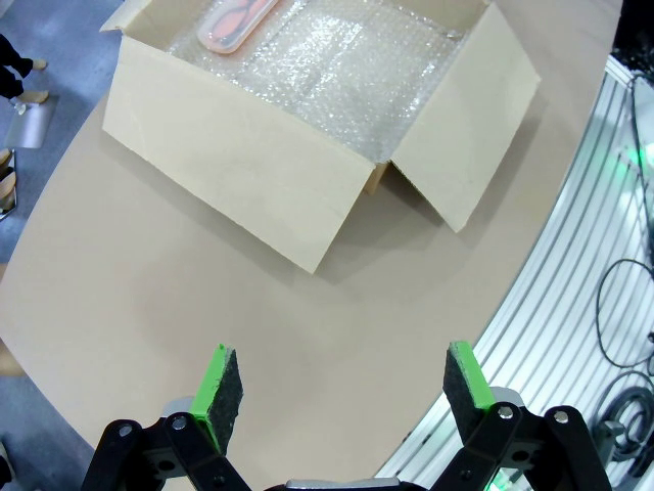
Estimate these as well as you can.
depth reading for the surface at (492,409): 9.4 centimetres.
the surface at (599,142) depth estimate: 55.1 centimetres.
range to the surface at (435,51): 41.2 centimetres.
